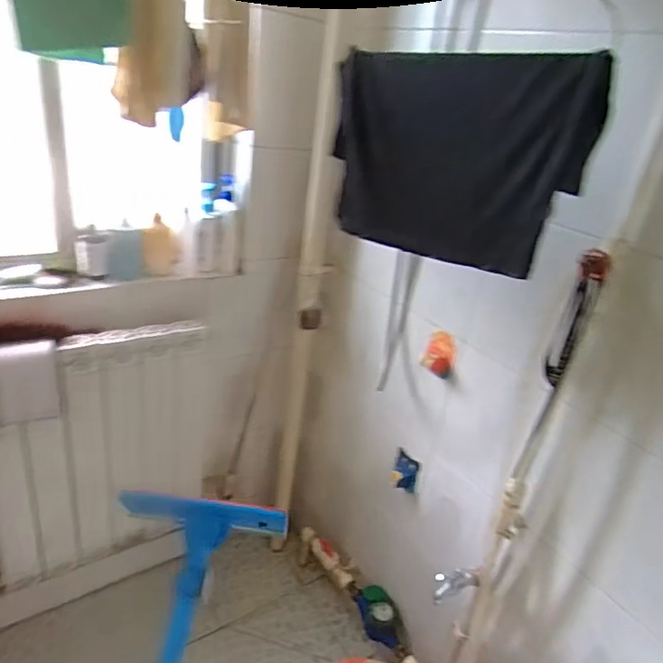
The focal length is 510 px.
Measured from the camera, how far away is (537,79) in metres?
0.718

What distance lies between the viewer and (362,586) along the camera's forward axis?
5.110ft

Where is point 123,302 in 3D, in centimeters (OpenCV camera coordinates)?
(-53.4, -7.5, 129.8)

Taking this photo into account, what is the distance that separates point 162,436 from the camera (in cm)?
133.9

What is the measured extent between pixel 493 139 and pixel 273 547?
1.541 m

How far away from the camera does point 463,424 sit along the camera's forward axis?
1.128 metres

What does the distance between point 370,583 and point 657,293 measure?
118.4 centimetres

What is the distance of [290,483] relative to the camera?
173.1 cm

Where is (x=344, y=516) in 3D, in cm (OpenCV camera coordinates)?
(4.2, 58.8, 161.1)

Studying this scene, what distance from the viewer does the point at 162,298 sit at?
1.338 meters

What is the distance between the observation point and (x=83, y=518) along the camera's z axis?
132.4 centimetres

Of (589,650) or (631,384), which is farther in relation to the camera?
(589,650)

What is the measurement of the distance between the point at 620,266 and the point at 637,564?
540mm

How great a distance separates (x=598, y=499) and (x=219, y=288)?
1020 millimetres

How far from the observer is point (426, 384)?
1227 millimetres

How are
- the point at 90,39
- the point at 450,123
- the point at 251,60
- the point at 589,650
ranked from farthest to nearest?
the point at 251,60 > the point at 589,650 > the point at 90,39 > the point at 450,123

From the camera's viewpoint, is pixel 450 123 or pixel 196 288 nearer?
pixel 450 123

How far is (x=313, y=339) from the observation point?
4.953 ft

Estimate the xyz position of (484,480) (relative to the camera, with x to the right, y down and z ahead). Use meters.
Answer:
(0.327, 0.319, 1.080)

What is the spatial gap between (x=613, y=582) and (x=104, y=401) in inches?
44.90

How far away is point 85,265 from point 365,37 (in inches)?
33.79

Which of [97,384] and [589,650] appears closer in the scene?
[589,650]

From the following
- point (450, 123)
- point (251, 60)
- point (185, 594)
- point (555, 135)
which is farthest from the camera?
point (251, 60)
